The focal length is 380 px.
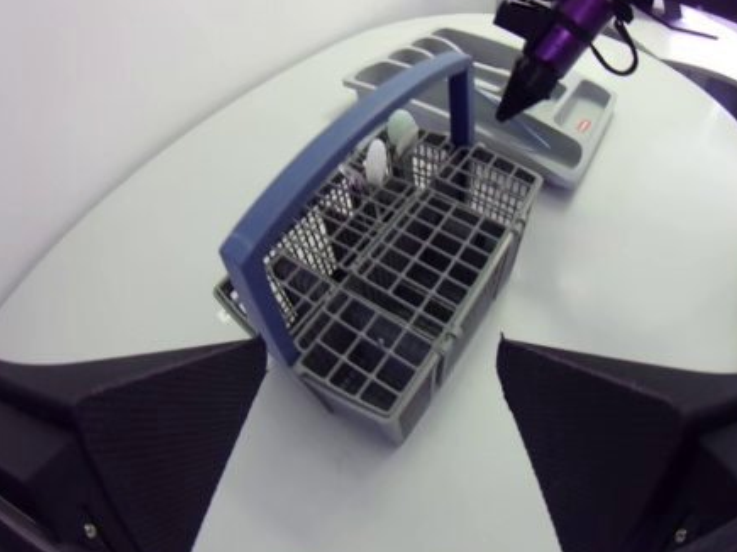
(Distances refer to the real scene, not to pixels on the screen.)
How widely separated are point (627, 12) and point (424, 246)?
0.321 metres

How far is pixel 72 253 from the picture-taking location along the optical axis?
46.5 cm

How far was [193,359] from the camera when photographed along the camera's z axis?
7.2 cm

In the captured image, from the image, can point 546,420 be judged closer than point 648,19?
Yes

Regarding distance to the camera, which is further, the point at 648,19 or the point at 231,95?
the point at 648,19

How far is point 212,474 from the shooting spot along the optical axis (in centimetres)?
7.4

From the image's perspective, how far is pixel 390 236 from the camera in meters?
0.254

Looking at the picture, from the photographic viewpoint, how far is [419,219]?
255mm

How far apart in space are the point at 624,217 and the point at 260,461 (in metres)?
0.467

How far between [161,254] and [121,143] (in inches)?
10.17

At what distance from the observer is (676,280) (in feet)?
1.075

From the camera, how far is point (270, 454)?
29.4 cm

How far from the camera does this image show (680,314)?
1.005ft

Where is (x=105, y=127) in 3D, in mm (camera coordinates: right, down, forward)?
(-428, -229, 480)

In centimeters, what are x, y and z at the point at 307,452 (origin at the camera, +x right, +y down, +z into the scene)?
(-5.1, 14.8, 29.3)

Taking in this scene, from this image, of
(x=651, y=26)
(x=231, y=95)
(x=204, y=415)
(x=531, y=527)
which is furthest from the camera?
(x=651, y=26)

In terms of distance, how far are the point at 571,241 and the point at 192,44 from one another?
0.649 m
